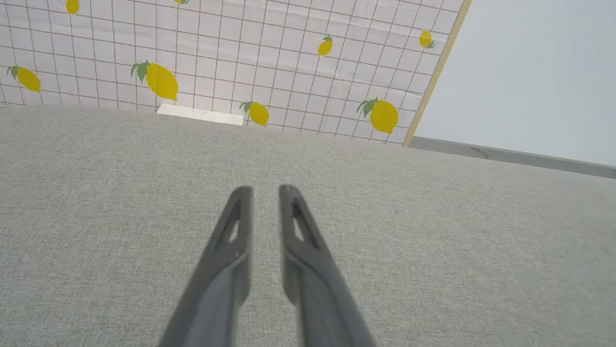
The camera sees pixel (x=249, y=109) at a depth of 932 mm.
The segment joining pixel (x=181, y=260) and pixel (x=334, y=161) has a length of 212 mm.
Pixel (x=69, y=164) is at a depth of 285 mm.
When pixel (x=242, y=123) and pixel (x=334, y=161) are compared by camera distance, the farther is pixel (x=242, y=123).
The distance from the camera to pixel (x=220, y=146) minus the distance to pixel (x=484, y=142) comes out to -955 mm.
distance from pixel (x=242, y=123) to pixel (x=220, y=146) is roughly 598 mm
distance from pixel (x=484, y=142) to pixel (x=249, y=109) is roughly 857 mm
